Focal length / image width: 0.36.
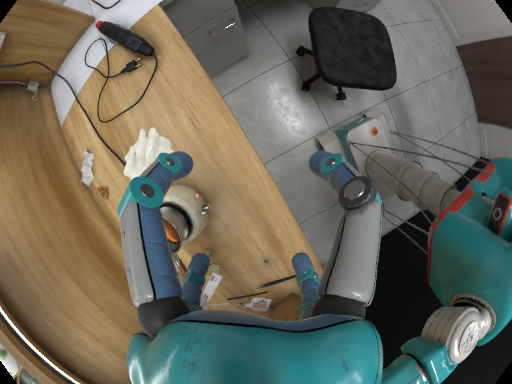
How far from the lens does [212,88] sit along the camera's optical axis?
301 mm

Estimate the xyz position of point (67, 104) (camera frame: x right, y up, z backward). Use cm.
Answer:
(-58.2, 27.0, -30.6)

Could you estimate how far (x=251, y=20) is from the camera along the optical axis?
78.6 cm

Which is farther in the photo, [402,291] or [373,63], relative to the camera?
[402,291]

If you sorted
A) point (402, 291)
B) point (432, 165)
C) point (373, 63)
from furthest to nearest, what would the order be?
point (432, 165)
point (402, 291)
point (373, 63)

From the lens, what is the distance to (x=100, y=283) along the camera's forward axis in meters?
0.314

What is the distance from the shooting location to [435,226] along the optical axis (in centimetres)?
25.4

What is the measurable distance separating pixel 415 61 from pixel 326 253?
1673mm

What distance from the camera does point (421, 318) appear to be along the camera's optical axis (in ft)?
1.762

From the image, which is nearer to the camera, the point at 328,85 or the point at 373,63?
the point at 373,63

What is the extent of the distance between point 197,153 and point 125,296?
43.9cm

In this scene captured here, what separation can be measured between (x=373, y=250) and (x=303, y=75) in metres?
1.134

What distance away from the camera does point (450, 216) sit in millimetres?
229

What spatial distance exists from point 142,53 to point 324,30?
0.616 metres

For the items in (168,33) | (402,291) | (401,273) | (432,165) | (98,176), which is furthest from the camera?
(432,165)

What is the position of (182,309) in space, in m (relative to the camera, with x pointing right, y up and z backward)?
(-0.020, -0.031, -0.040)

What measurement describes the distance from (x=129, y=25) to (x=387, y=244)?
1.803m

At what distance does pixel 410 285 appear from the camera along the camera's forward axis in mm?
754

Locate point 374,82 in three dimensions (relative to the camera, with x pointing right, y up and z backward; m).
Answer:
(0.453, 0.418, -0.516)

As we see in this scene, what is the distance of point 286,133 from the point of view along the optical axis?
103.9 cm

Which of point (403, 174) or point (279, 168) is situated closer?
point (403, 174)

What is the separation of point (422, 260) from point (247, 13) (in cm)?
195.9

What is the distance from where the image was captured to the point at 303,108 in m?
0.978
